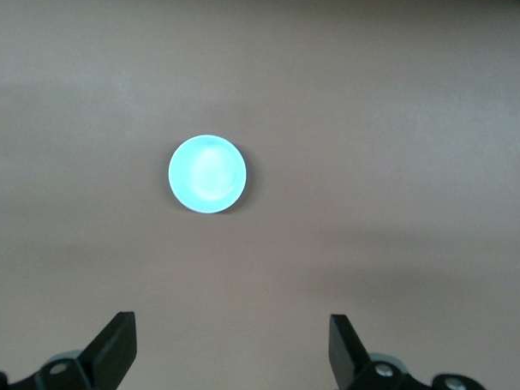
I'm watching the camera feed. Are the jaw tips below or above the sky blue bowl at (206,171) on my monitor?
below
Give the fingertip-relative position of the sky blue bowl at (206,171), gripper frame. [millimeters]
left: 69 / up: 63 / forward: 399
